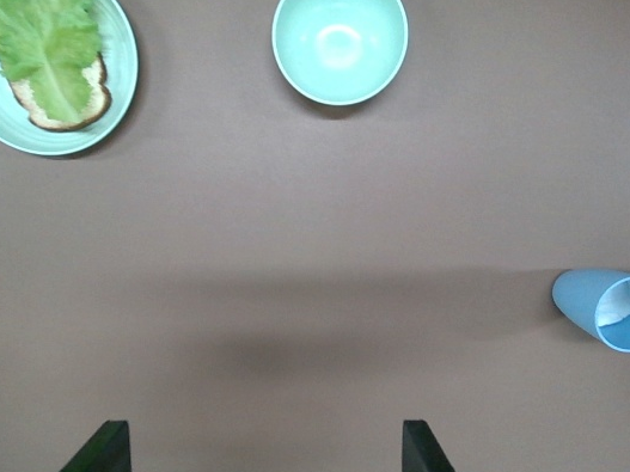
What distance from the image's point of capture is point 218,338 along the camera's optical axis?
0.55m

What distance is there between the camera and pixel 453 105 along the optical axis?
0.53m

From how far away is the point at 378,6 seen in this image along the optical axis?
19.35 inches

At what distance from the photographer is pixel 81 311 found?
53.8cm

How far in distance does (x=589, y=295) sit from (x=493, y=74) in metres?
0.26

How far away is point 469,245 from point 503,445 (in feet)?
0.87

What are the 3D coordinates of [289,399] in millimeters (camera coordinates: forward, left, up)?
(563, 31, -203)

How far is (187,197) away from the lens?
1.731 feet

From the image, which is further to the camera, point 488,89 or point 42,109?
point 488,89

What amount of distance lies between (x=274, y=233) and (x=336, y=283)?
94 mm

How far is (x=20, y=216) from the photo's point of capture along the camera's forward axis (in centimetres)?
52.1

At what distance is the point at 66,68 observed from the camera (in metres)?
0.47

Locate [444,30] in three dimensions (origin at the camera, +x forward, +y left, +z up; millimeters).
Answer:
(519, -140, 224)

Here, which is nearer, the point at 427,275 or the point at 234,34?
the point at 234,34

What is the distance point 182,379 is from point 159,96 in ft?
1.09

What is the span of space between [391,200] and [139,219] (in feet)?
0.96

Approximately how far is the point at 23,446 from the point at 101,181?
35.3 cm

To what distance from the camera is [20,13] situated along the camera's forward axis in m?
0.47

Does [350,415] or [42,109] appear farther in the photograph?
[350,415]

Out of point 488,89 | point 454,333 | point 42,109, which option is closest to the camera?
point 42,109

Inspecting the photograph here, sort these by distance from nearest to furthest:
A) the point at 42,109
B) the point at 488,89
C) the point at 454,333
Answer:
1. the point at 42,109
2. the point at 488,89
3. the point at 454,333

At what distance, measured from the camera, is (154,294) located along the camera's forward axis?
1.770 ft

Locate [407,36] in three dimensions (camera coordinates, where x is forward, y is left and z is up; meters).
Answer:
(0.472, -0.091, 0.199)
